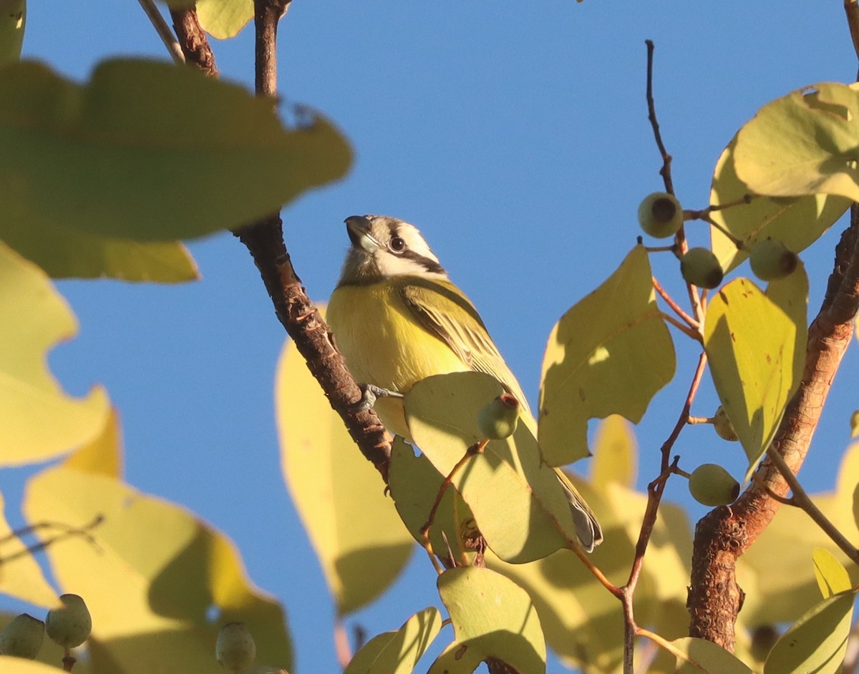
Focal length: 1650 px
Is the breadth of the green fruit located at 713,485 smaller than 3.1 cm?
Yes
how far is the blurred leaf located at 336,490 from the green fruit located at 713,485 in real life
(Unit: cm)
13.3 cm
